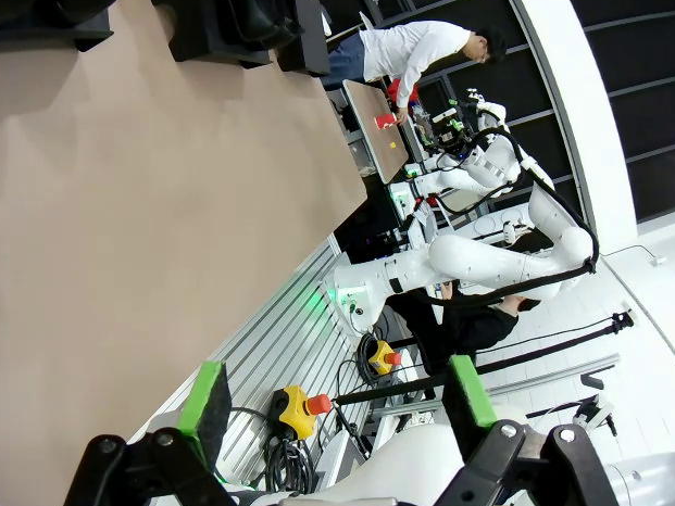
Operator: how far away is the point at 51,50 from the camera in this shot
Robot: roughly 30.6 centimeters
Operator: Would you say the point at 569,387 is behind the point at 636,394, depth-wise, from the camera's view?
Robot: yes
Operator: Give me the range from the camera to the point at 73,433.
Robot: roughly 24.7 centimeters
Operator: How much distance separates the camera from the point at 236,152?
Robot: roughly 61.0 centimeters
